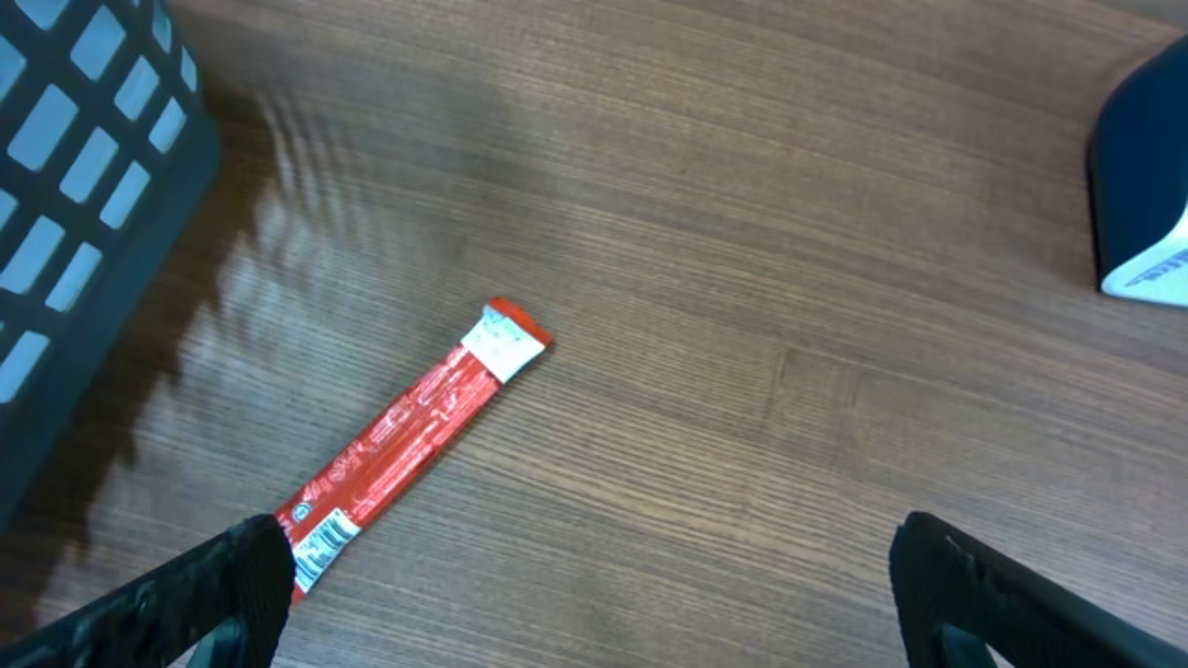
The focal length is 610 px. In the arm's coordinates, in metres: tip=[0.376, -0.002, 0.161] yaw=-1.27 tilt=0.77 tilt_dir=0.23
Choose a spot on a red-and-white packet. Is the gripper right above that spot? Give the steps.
Red-and-white packet: pixel (353, 490)
Where the gripper would land: (564, 535)
Offset right in the picture ≈ -0.087 m
Offset up in the picture ≈ 0.017 m
Picture right, in the arm's axes = (cos(yaw), sin(yaw)) = (cos(-1.27), sin(-1.27)) = (0.296, -0.955)
Picture up, in the arm's axes = (-sin(yaw), cos(yaw)) = (0.955, 0.296)
Move = offset right × picture right + offset up × picture up = -0.087 × (0.296, -0.955) + 0.017 × (0.955, 0.296) = (-0.010, 0.088) m
Target = tip + move = (0.376, -0.002) + (-0.010, 0.088) = (0.366, 0.086) m
Distance to move = √((-0.010)² + 0.088²) = 0.089 m
Lined up (within 0.02 m)? 0.089 ≥ 0.02, so no
